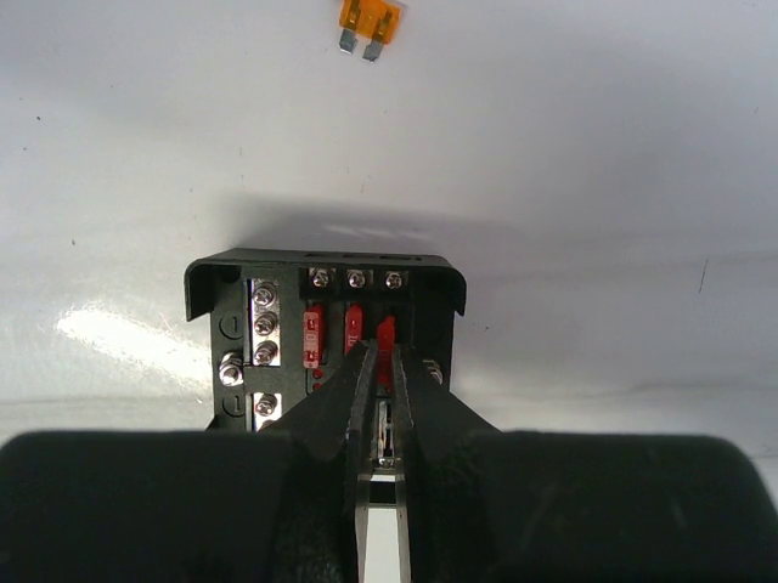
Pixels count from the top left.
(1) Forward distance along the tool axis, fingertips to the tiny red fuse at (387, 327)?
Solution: The tiny red fuse at (387, 327): 0.011 meters.
